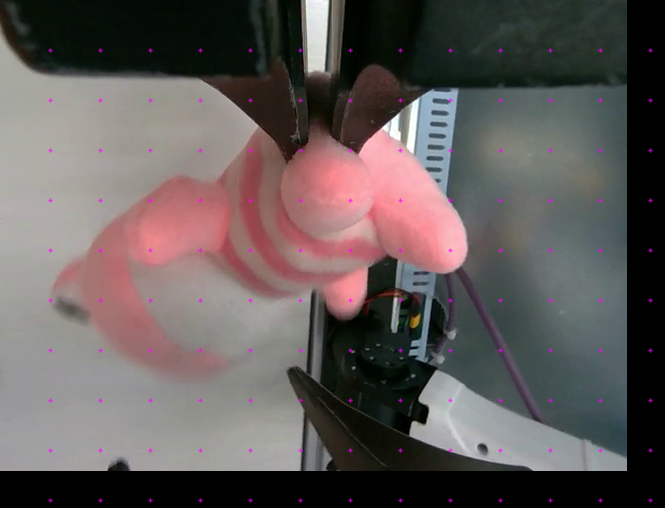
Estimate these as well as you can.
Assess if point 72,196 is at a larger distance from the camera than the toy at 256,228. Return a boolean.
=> True
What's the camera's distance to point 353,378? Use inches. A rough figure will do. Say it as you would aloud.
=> Thirteen inches
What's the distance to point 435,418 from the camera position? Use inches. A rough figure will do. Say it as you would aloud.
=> Twelve inches
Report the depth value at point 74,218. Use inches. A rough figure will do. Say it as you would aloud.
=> Fourteen inches
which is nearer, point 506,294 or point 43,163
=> Point 43,163
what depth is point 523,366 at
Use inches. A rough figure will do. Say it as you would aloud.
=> Twenty inches
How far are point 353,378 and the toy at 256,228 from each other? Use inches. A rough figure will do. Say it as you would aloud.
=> Eight inches
